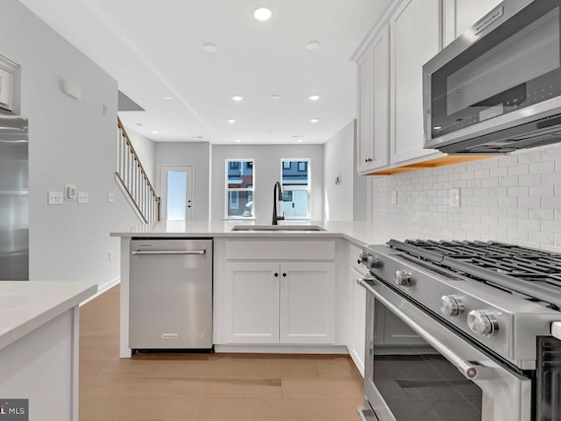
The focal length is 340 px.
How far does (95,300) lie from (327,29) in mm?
3650

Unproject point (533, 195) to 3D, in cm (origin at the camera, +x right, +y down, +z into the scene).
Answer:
(106, -6, 143)

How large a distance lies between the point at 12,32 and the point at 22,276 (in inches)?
72.4

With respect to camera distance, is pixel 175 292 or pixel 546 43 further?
pixel 175 292

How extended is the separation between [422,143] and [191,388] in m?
1.90

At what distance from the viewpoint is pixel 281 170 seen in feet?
30.3

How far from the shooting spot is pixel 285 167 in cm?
935

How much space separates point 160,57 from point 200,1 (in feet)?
3.87

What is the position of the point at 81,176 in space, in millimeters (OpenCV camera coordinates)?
(-2085, -351, 3525)

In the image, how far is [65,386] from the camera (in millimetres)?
837

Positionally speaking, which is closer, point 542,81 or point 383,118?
point 542,81

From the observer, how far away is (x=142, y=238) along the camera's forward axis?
7.64ft

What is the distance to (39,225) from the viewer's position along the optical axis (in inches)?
112

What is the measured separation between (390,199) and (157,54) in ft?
9.00

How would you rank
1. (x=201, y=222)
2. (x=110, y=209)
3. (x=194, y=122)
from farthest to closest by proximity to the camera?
(x=194, y=122) > (x=110, y=209) > (x=201, y=222)

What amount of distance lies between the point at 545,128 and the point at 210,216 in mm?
8527

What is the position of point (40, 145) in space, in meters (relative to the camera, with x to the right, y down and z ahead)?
(-2.06, -0.56, 2.89)

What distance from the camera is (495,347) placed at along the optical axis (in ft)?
2.34

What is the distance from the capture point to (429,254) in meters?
1.20

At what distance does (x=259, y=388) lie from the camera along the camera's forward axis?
6.52ft

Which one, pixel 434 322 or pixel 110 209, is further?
pixel 110 209

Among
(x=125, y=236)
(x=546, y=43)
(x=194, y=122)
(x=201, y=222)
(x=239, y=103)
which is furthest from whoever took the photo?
(x=194, y=122)

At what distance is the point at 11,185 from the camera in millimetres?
2331
